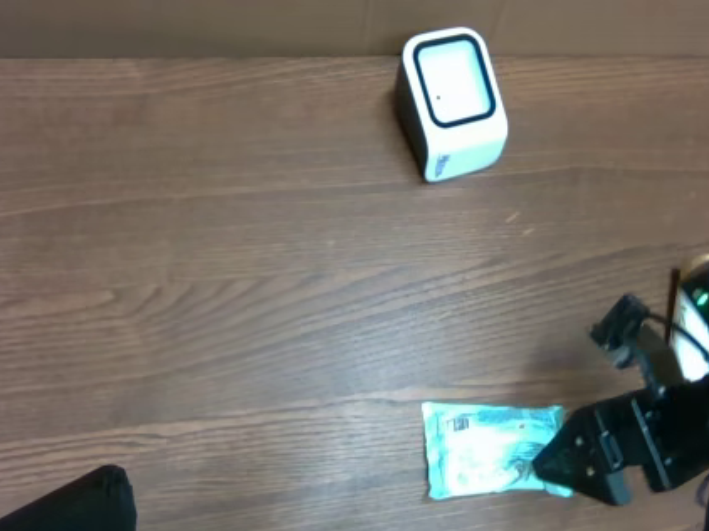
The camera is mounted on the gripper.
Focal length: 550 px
With respect to the fingers, the package at pixel 488,439 is located on the right.
Measured along the approach axis, the fingertips are short of the package at pixel 488,439 by 31.6 centimetres.
